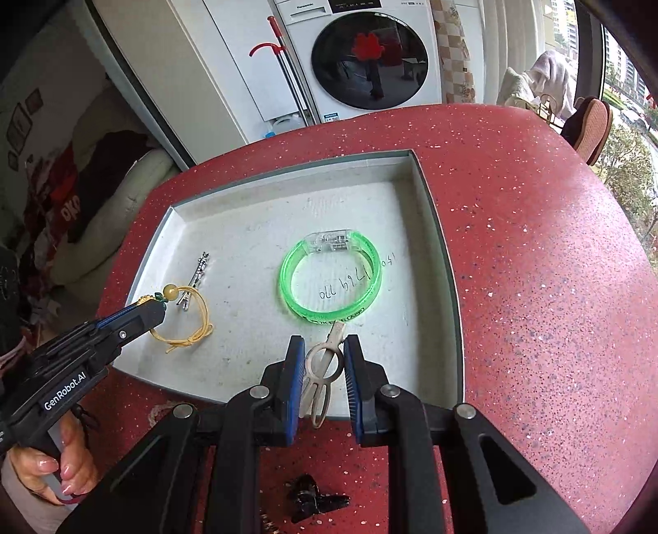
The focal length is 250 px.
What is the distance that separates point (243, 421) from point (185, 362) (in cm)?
16.7

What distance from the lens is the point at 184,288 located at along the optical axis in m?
0.200

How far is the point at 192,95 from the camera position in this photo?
2.063ft

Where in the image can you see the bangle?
(329, 279)

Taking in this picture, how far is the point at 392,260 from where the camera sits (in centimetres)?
18.4

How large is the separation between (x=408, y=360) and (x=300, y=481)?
0.345 feet

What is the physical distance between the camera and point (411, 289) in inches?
6.64

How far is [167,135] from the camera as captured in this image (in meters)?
0.767

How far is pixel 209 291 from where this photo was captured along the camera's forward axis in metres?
0.221

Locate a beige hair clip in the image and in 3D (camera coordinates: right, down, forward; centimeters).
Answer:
(322,366), at (0.0, 4.4, 12.3)

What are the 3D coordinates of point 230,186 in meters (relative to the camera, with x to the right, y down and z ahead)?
(-0.100, -0.103, 0.251)

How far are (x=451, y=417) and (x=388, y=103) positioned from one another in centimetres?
123.9

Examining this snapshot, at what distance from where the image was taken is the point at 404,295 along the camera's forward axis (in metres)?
0.168

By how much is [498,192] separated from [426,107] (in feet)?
0.683

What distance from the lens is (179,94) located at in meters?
0.613

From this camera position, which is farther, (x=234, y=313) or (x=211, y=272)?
(x=211, y=272)

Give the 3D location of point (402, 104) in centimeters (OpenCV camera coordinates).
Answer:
(36.9, -81.3, 91.5)

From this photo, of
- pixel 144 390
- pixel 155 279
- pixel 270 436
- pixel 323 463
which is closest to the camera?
pixel 270 436

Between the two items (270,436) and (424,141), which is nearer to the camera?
(270,436)
